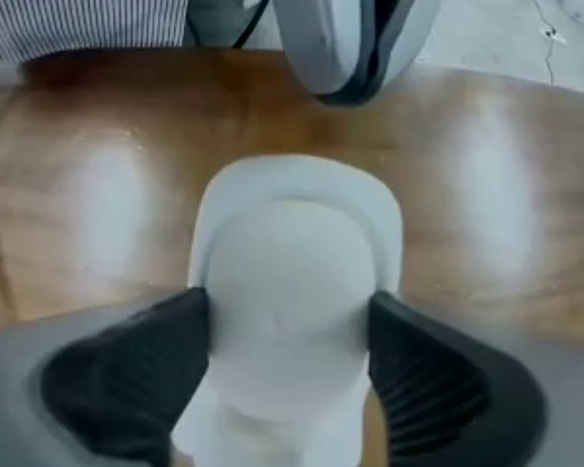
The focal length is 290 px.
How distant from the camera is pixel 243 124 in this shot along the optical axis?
18.8 cm

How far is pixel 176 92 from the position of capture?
188mm

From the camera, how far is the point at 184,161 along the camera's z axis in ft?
0.585

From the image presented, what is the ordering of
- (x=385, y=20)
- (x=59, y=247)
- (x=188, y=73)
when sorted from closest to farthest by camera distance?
(x=385, y=20)
(x=59, y=247)
(x=188, y=73)

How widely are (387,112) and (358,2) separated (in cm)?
14.1

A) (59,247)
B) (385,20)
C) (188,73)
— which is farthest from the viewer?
(188,73)

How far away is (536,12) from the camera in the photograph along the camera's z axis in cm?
118.3

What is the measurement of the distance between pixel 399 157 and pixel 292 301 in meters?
0.139

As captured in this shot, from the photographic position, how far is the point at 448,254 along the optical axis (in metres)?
0.178

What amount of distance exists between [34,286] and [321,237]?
183 millimetres

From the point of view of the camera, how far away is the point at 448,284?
17.4cm

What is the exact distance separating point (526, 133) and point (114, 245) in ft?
1.064

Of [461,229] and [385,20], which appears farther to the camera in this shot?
[461,229]

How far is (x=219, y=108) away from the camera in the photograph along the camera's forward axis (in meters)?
0.189

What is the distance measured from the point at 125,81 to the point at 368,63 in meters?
0.196

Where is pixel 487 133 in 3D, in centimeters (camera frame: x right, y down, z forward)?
(15.9, -7.1, 20.2)

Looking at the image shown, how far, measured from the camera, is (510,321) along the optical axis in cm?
17.2

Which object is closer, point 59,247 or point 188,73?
point 59,247

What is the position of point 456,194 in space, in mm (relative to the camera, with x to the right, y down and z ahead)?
(112, -22, 187)

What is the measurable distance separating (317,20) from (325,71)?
1.6 centimetres

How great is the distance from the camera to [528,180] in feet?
0.640

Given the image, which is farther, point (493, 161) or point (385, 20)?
point (493, 161)

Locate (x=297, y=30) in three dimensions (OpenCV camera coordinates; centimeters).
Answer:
(0.2, -6.2, 7.6)
